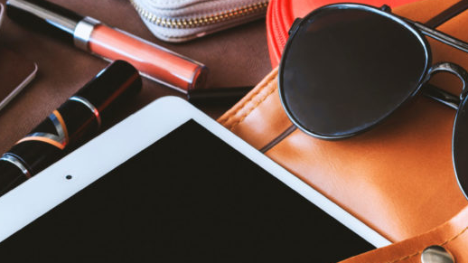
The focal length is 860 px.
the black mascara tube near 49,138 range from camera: 38.2 cm
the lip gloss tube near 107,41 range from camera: 42.4 cm
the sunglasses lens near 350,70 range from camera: 36.5 cm
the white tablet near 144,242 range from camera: 33.8 cm
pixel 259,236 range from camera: 34.2 cm
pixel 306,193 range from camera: 35.4 cm
